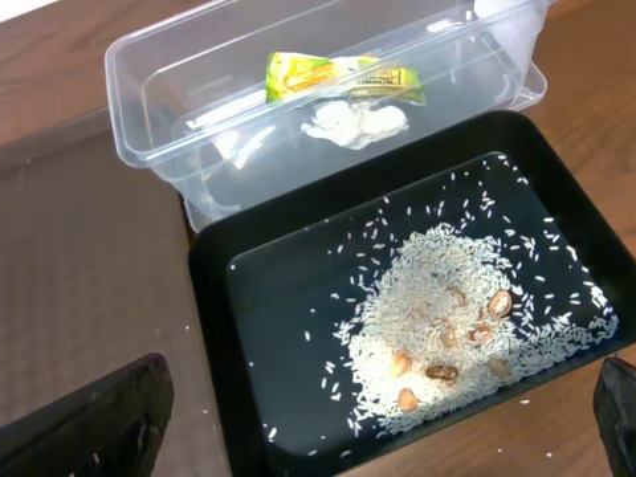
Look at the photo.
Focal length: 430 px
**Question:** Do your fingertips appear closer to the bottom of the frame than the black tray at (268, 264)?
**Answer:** yes

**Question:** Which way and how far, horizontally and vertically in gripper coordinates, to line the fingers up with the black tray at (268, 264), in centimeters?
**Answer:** left: 8.6; down: 8.6

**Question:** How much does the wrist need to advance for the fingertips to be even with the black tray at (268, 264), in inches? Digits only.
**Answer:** 8.7

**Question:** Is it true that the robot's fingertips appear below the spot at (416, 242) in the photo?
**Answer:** yes

